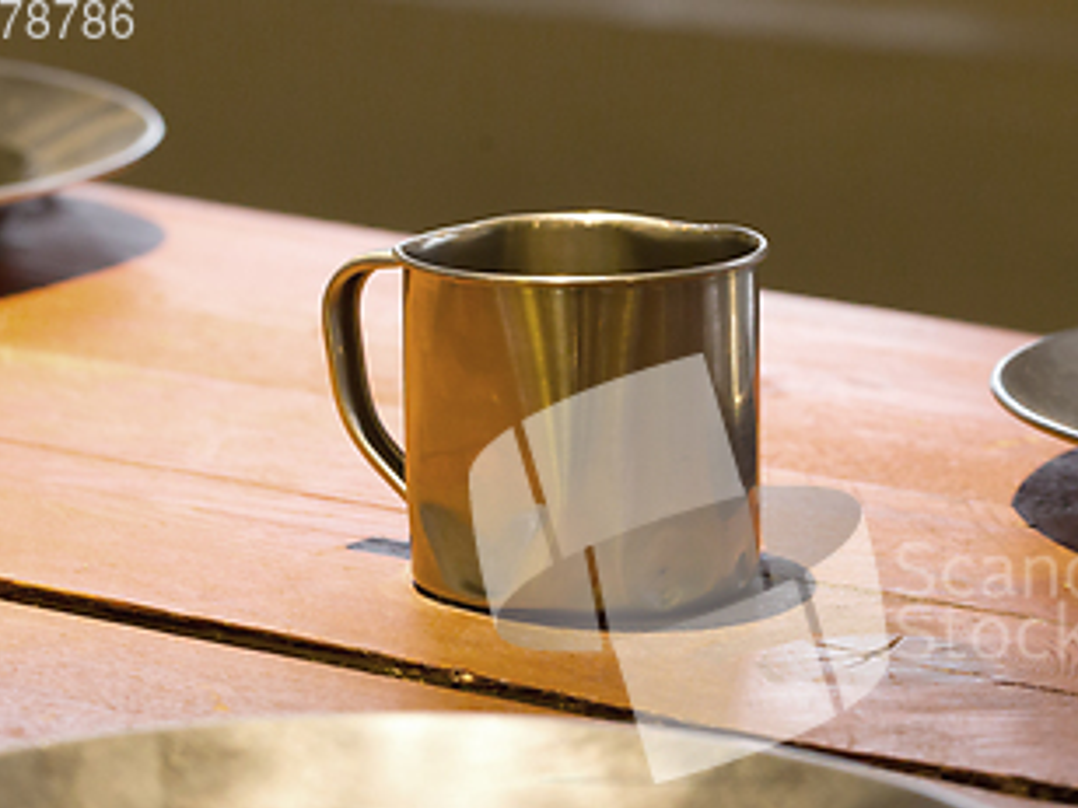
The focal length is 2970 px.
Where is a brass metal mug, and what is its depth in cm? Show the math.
Pixel: (540, 362)
Edges: (418, 236), (733, 596)
Span in the image = sqrt((733 - 418)**2 + (596 - 236)**2) = 478 px
Physical span ~ 10.1 cm
Distance = focal length * physical span / span in the image = 2970 * 10.1 / 478 = 62.8 cm
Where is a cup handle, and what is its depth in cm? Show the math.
Pixel: (355, 369)
Edges: (344, 267), (400, 494)
Span in the image = sqrt((400 - 344)**2 + (494 - 267)**2) = 234 px
Physical span ~ 5.2 cm
Distance = focal length * physical span / span in the image = 2970 * 5.2 / 234 = 66.0 cm
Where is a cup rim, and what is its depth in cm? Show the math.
Pixel: (586, 218)
Edges: (393, 250), (768, 246)
Span in the image = sqrt((768 - 393)**2 + (250 - 246)**2) = 375 px
Physical span ~ 8.1 cm
Distance = focal length * physical span / span in the image = 2970 * 8.1 / 375 = 64.2 cm
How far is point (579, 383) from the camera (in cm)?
61.8
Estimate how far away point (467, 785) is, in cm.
51.3
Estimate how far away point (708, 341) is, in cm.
62.7
